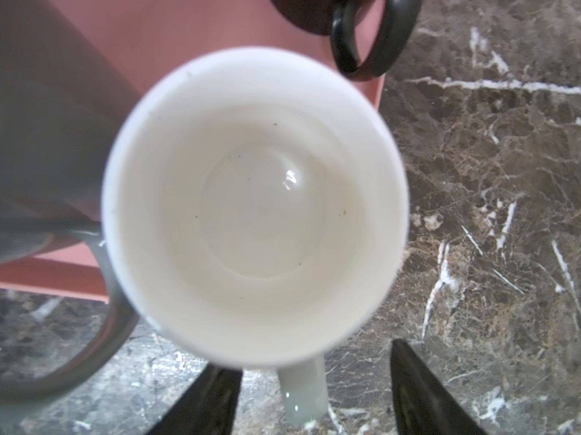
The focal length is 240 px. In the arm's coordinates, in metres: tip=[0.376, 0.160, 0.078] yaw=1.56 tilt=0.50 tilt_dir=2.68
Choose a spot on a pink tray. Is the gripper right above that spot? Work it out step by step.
Pink tray: pixel (149, 35)
Where the gripper would land: (291, 296)
Gap right in the image ≈ -0.081 m
Gap up in the image ≈ 0.142 m
Image right, in the arm's axes = (cos(yaw), sin(yaw)) = (cos(1.56), sin(1.56)) = (0.011, 1.000)
Image up, in the arm's axes = (-sin(yaw), cos(yaw)) = (-1.000, 0.011)
Move = gap right × image right + gap up × image up = -0.081 × (0.011, 1.000) + 0.142 × (-1.000, 0.011) = (-0.143, -0.079) m
Goal = tip + move = (0.376, 0.160) + (-0.143, -0.079) = (0.233, 0.081) m
Distance to move = √((-0.143)² + (-0.079)²) = 0.163 m
Lined up (within 0.02 m)? 0.163 ≥ 0.02, so no
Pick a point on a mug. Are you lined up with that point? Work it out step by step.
Mug: pixel (324, 17)
Where the gripper would land: (291, 296)
Gap right in the image ≈ 0.015 m
Gap up in the image ≈ 0.158 m
Image right, in the arm's axes = (cos(yaw), sin(yaw)) = (cos(1.56), sin(1.56)) = (0.011, 1.000)
Image up, in the arm's axes = (-sin(yaw), cos(yaw)) = (-1.000, 0.011)
Move = gap right × image right + gap up × image up = 0.015 × (0.011, 1.000) + 0.158 × (-1.000, 0.011) = (-0.158, 0.017) m
Goal = tip + move = (0.376, 0.160) + (-0.158, 0.017) = (0.218, 0.177) m
Distance to move = √((-0.158)² + 0.017²) = 0.159 m
Lined up (within 0.02 m)? 0.159 ≥ 0.02, so no
